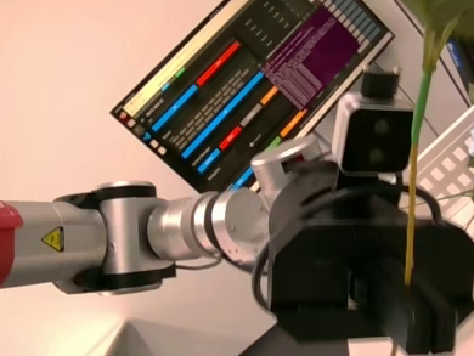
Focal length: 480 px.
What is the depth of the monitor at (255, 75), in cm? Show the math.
Physical size ≈ 59.5 cm
Edges: (203, 22), (304, 126)
Apparent size = √((304 - 203)² + (126 - 22)²) = 145 px
Distance = focal length · physical size / apparent size = 480 · 59.5 / 145 = 197.0 cm
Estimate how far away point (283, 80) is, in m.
1.988
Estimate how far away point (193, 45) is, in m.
1.924
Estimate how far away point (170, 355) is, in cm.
294.9
